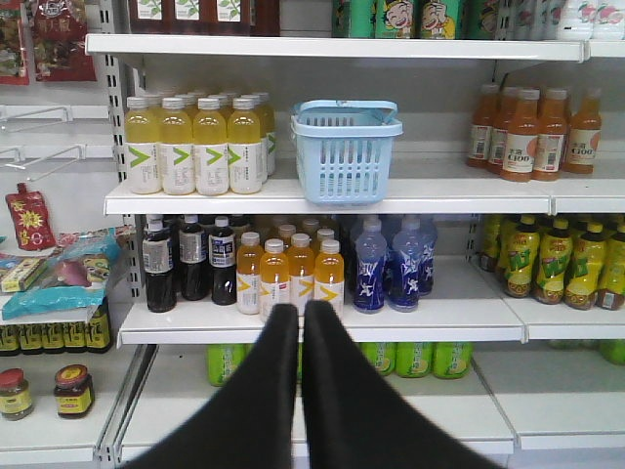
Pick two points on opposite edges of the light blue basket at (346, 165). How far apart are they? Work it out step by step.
Real span ≈ 19.2 cm
Edges: (346, 101), (346, 205)
Span in pixels = 205 - 101 = 104 px
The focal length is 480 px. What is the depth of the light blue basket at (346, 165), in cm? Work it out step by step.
Distance from the camera = focal length * real span / span in pixels = 480 * 19.2 / 104 = 88.6 cm
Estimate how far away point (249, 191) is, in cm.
95.8
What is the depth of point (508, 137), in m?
1.065
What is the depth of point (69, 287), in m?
1.008
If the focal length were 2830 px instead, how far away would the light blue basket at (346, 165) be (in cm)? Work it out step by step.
Distance from the camera = focal length * real span / span in pixels = 2830 * 19.2 / 104 = 522.5 cm
